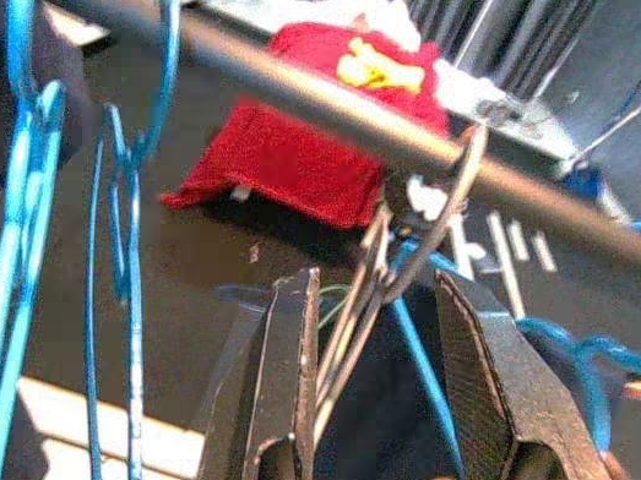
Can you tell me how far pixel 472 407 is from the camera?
3.26 inches

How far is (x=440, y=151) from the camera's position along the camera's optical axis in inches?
6.71

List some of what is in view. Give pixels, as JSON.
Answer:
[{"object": "thin grey wire hanger", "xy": [447, 213]}]

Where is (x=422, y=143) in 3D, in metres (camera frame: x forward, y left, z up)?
(0.170, -0.036, 0.034)

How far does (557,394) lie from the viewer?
0.075m

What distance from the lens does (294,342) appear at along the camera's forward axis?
0.273 feet

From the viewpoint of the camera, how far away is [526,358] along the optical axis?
0.265 feet

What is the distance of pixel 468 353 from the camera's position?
8.6cm

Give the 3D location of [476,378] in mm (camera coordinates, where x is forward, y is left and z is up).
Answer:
(82, -26, -23)

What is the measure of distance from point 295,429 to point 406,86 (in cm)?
126.5

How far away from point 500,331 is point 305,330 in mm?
34

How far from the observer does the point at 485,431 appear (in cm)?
7.7

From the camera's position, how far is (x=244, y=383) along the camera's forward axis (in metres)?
0.077

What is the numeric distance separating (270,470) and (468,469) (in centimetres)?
3.5
